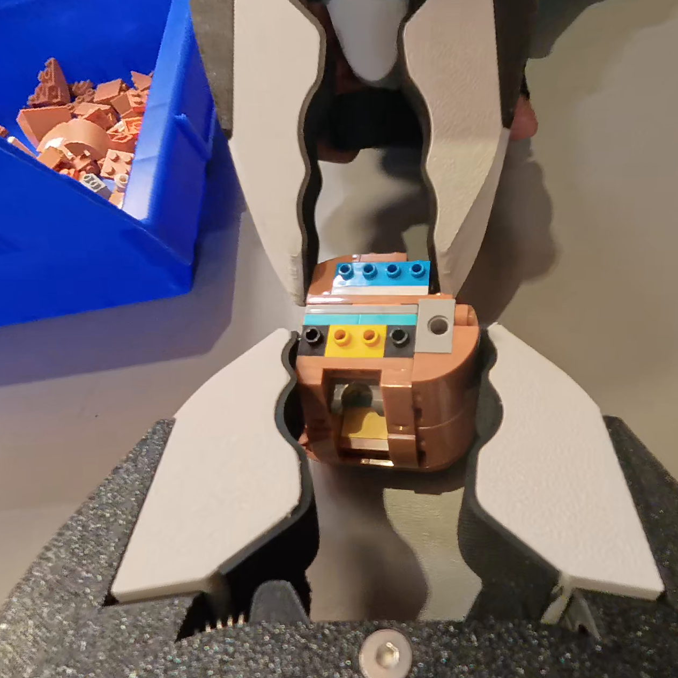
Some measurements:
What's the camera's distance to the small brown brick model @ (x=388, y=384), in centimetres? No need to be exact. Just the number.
11
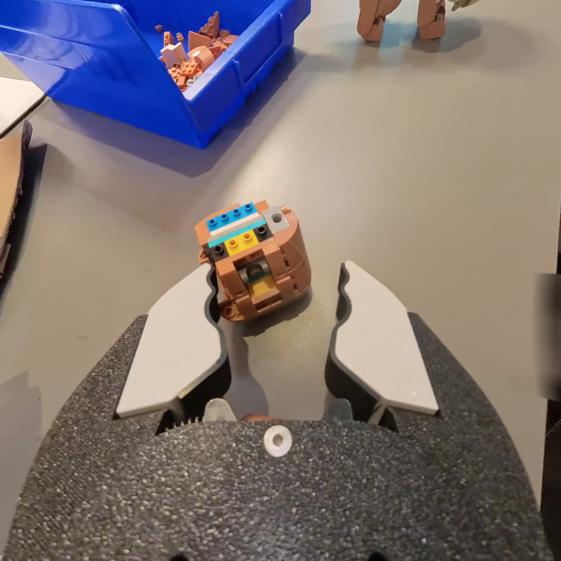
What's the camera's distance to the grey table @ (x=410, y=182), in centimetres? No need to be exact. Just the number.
19
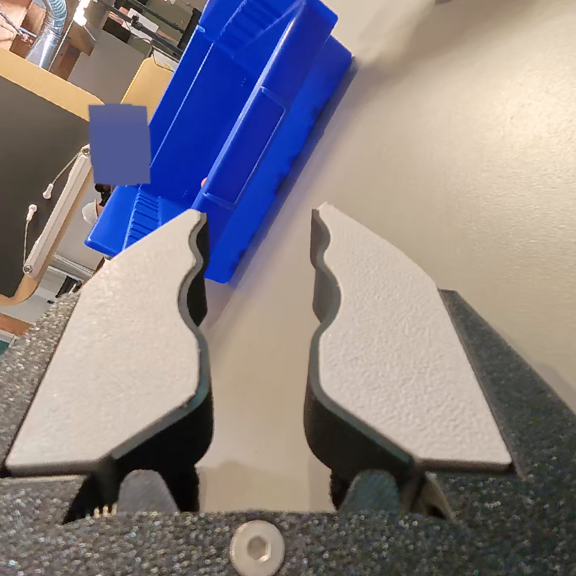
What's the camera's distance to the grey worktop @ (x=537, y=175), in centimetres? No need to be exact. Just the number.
13
